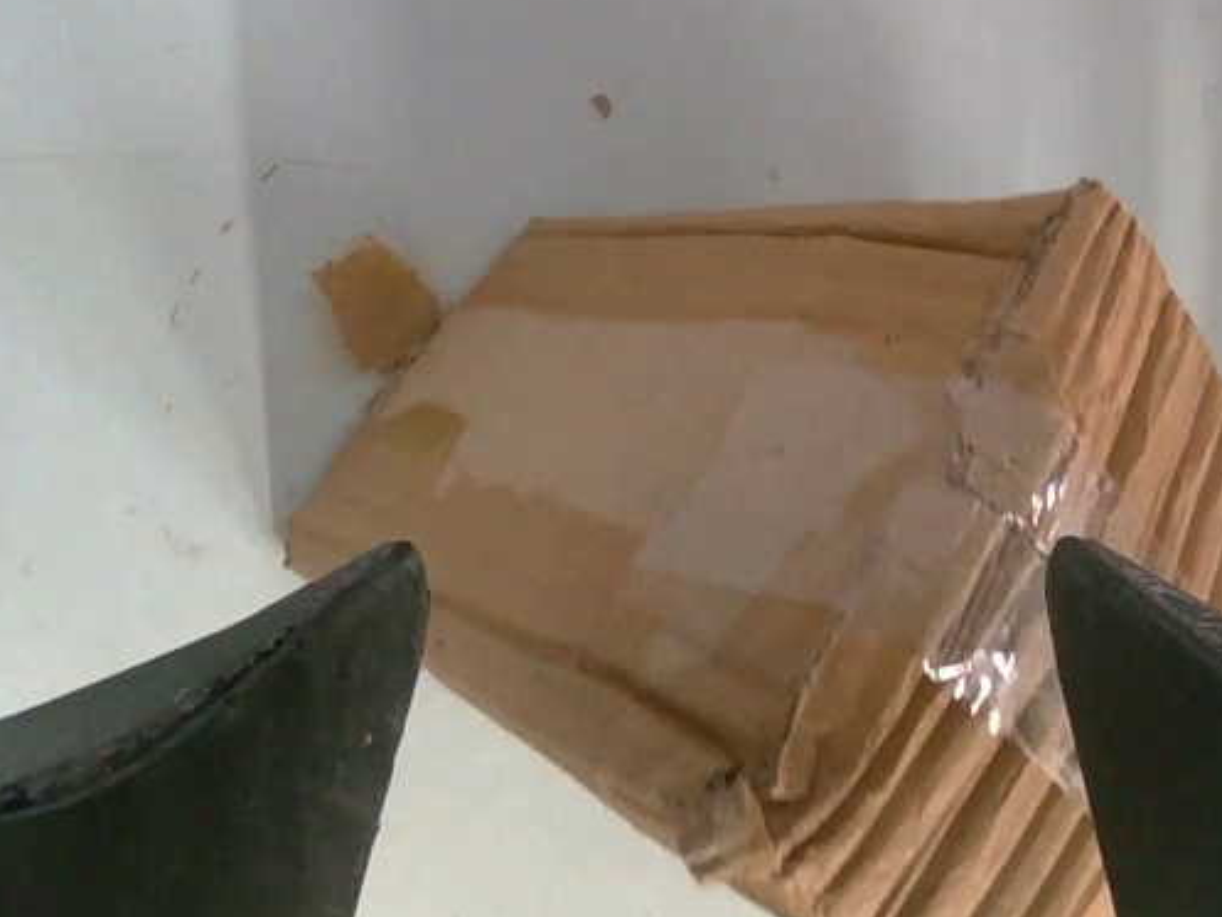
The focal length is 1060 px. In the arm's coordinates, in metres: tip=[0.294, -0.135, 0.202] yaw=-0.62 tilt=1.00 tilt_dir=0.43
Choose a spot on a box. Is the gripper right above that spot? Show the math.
Box: pixel (733, 451)
Spot straight below the gripper: (475, 499)
Offset right in the picture ≈ 0.023 m
Offset up in the picture ≈ 0.012 m
Picture right, in the arm's axes = (cos(yaw), sin(yaw)) = (cos(-0.62), sin(-0.62)) = (0.814, -0.581)
Picture up, in the arm's axes = (-sin(yaw), cos(yaw)) = (0.581, 0.814)
Move = offset right × picture right + offset up × picture up = 0.023 × (0.814, -0.581) + 0.012 × (0.581, 0.814) = (0.026, -0.004) m
Goal = tip + move = (0.294, -0.135) + (0.026, -0.004) = (0.320, -0.139) m
Distance to move = √(0.026² + (-0.004)²) = 0.026 m
Lined up (within 0.02 m)? 0.026 ≥ 0.02, so no
